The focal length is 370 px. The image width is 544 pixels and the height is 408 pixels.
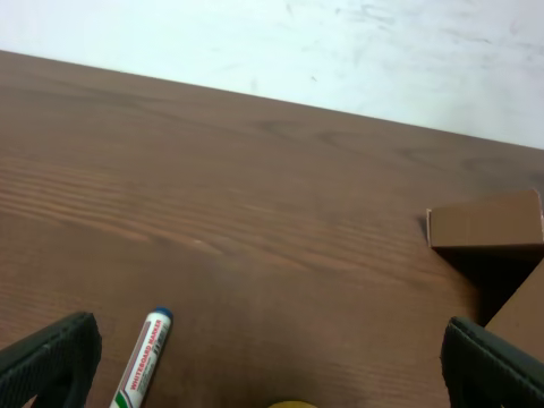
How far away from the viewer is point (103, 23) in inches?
21.38

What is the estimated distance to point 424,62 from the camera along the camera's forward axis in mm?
527

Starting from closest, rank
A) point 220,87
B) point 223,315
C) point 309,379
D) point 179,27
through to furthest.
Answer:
point 309,379, point 223,315, point 179,27, point 220,87

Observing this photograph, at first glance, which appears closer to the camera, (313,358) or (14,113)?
(313,358)

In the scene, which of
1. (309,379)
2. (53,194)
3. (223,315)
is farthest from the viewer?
(53,194)

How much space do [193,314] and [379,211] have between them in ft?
0.743

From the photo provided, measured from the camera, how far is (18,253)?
11.04 inches

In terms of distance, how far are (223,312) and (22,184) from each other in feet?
0.775

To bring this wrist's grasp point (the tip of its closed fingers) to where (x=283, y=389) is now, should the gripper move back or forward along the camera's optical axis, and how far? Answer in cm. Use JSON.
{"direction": "forward", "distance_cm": 13.6}

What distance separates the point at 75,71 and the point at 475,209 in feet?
1.883

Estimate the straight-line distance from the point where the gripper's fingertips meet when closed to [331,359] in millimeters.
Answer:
178

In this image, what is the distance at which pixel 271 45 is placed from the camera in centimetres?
53.7

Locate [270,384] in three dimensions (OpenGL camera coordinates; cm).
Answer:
(-0.1, -11.5, -23.2)

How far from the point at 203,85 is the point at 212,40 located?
72mm

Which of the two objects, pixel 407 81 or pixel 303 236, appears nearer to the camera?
pixel 303 236

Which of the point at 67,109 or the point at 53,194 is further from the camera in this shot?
the point at 67,109

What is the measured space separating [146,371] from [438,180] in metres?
0.395

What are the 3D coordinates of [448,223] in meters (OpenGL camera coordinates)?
(0.161, -0.018, -0.337)

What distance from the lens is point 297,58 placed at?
0.543 meters

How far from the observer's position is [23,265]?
0.272m

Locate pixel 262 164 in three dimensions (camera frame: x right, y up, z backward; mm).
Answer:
(-11, 46, -431)

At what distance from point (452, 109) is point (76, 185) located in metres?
0.527

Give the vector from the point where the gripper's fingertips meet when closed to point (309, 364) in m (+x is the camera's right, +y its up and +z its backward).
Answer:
(0.027, -0.074, -0.151)

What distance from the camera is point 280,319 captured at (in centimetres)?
27.1

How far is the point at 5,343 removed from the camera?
225 millimetres

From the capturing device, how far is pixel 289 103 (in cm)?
57.9

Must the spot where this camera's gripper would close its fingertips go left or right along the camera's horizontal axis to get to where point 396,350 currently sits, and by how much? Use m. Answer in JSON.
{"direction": "right", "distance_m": 0.091}
